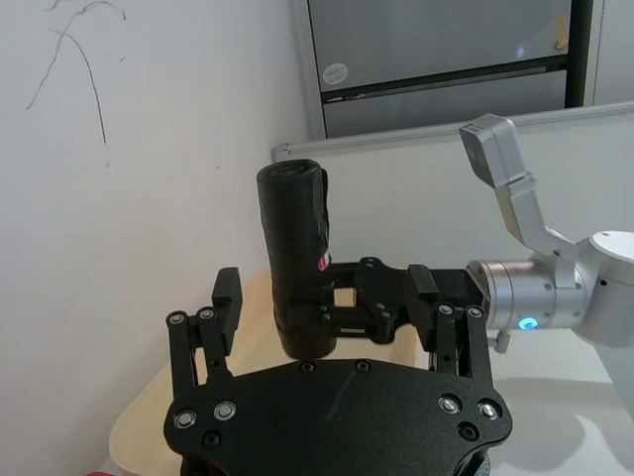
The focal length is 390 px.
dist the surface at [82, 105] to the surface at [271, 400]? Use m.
0.42m
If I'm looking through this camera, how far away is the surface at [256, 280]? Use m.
0.59m
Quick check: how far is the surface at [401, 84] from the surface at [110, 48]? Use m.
0.81m
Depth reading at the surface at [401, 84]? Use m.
1.07m
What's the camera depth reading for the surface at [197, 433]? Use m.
0.10m
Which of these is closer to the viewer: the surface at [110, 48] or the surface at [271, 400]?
the surface at [271, 400]
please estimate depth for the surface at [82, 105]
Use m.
0.40m
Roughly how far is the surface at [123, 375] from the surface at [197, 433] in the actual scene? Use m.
0.41m
